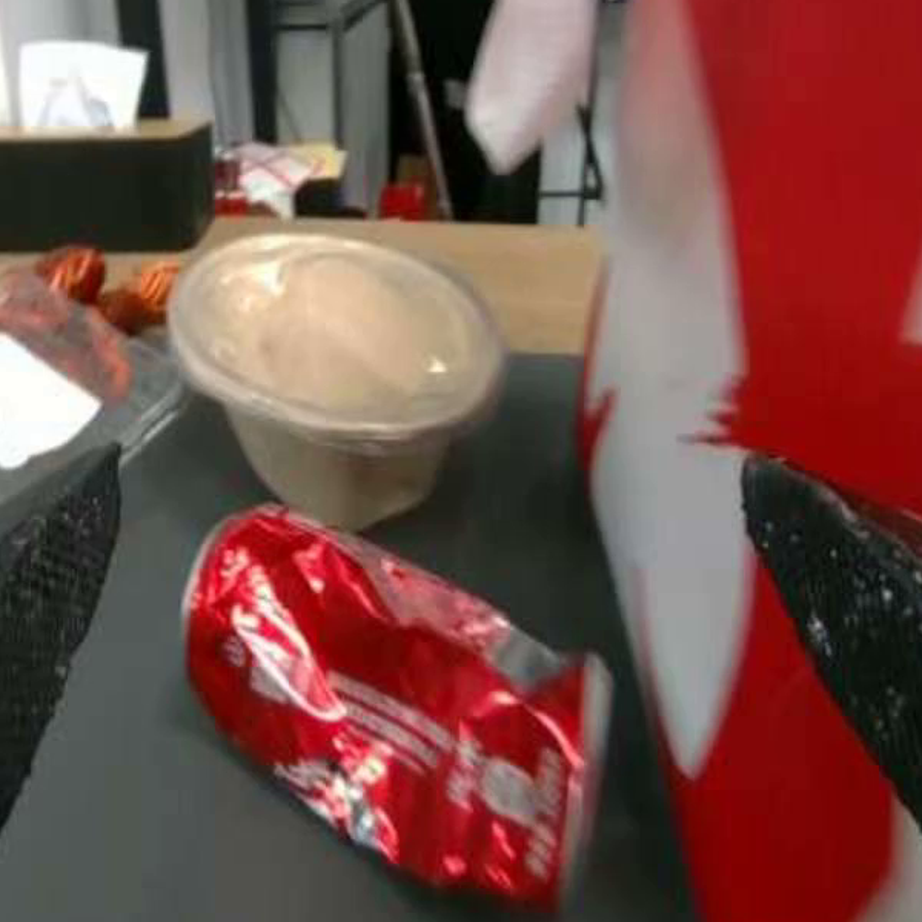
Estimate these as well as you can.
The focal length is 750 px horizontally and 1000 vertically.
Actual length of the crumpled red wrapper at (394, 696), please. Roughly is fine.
0.14m.

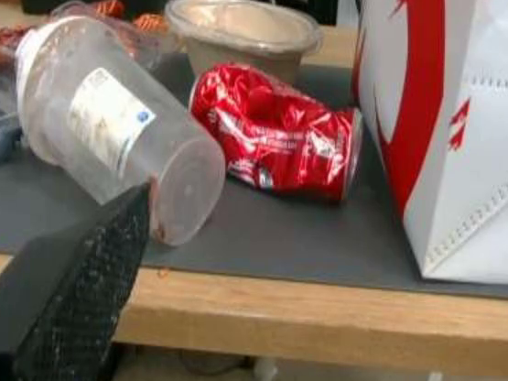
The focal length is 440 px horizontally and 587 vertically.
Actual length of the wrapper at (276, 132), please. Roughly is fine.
0.14m.

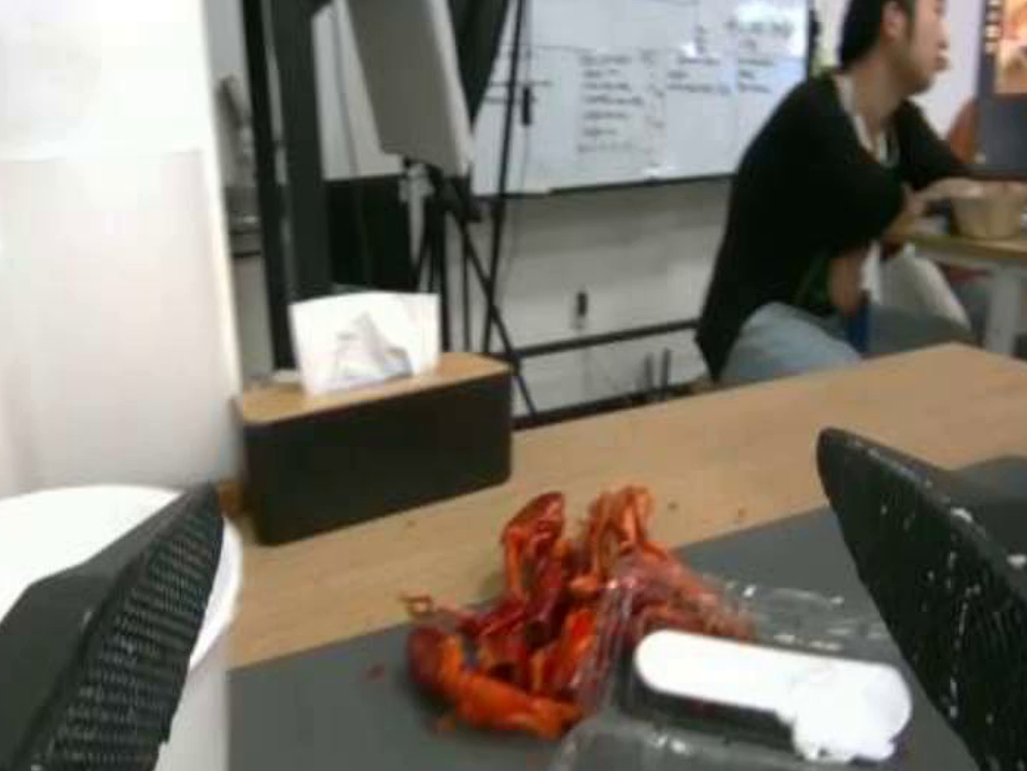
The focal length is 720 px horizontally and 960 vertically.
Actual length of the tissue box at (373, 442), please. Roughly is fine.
0.23m.

